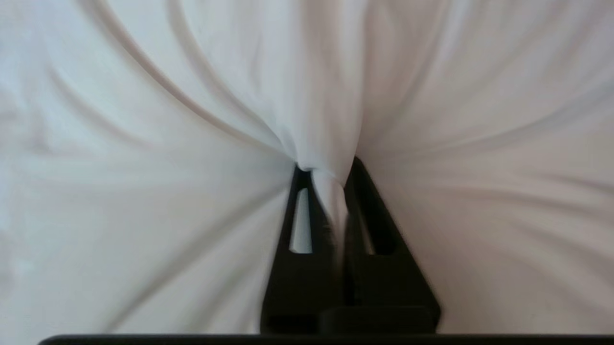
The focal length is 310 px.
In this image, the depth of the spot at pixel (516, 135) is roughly 15.6 centimetres.
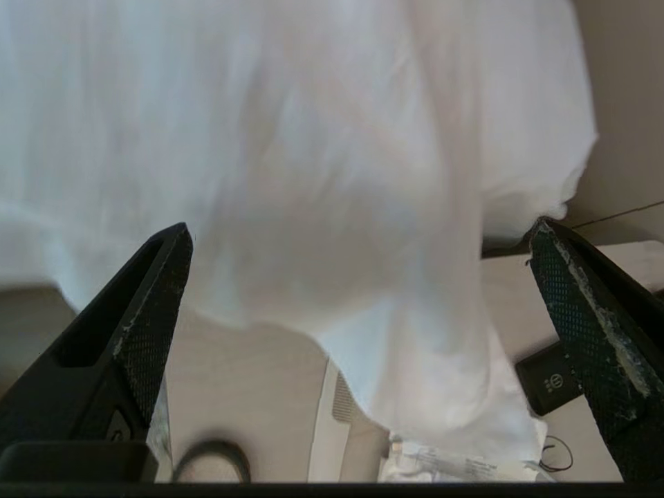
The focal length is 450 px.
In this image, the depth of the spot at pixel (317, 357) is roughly 35.7 centimetres.
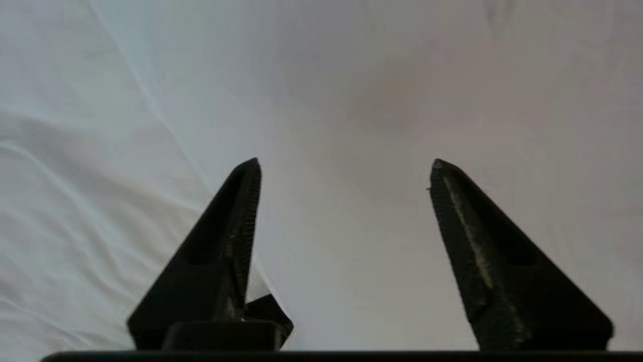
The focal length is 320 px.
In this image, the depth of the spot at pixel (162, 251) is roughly 34.6 centimetres.
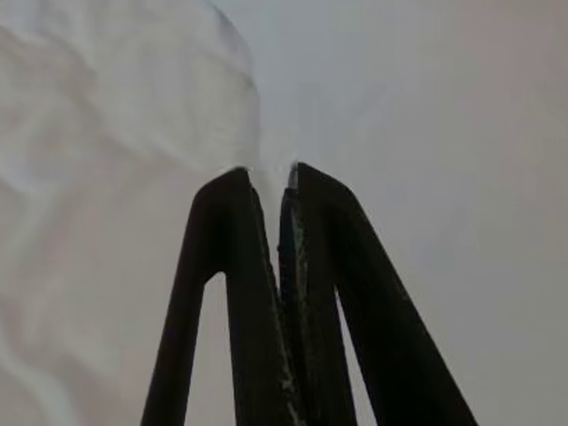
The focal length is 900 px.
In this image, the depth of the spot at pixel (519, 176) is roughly 47.5 centimetres.
